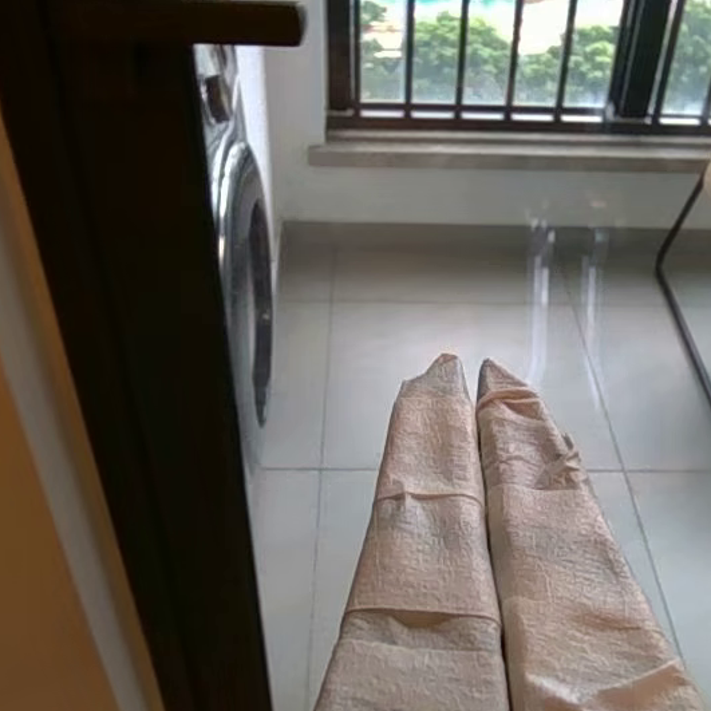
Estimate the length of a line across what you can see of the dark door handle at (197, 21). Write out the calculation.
Actual span ≈ 11.5 cm
Endpoints: (62, 18), (307, 24)
Span in the image = √((307 - 62)² + (24 - 18)²) = 245 px
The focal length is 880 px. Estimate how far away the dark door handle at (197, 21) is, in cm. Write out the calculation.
Depth = focal length × actual span / span in the image = 880 × 11.5 / 245 = 41.3 cm
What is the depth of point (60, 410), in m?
0.58
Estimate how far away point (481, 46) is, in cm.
184.9
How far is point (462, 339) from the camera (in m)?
1.82
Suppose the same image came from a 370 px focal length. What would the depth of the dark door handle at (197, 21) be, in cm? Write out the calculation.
Depth = focal length × actual span / span in the image = 370 × 11.5 / 245 = 17.4 cm
